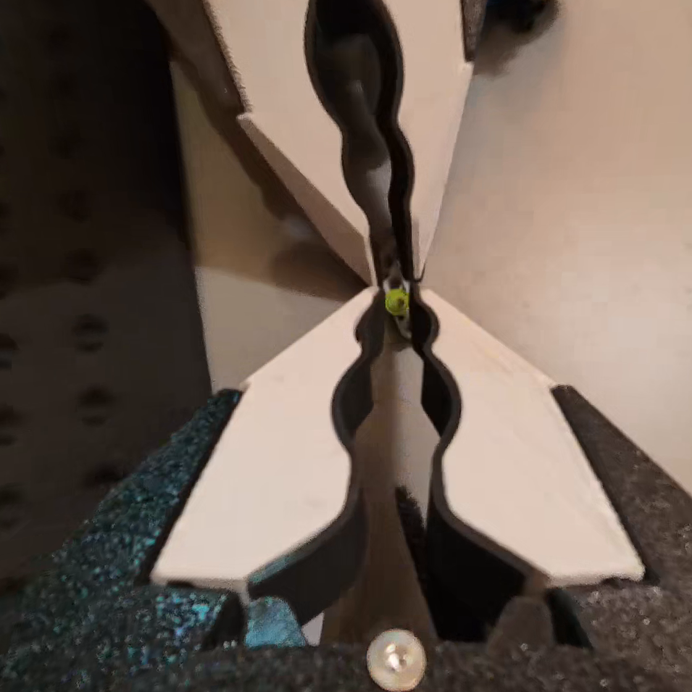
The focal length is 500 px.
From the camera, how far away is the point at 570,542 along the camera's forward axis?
0.211 feet

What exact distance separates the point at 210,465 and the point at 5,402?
97mm

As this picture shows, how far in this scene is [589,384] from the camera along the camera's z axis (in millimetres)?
160

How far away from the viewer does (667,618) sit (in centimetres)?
5.5

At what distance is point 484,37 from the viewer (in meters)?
0.198

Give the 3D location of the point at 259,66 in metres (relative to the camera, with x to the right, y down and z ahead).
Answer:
(-0.020, -0.068, 0.123)

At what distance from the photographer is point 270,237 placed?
0.590 ft

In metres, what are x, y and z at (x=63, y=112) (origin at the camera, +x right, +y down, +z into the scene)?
(-0.090, -0.075, 0.173)

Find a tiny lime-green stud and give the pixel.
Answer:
(395,300)

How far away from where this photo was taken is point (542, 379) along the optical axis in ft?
0.306

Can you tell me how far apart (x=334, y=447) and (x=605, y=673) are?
0.048m

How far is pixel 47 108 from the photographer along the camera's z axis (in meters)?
0.173

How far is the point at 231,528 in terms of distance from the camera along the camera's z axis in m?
0.072

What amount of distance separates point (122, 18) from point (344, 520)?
0.197 meters
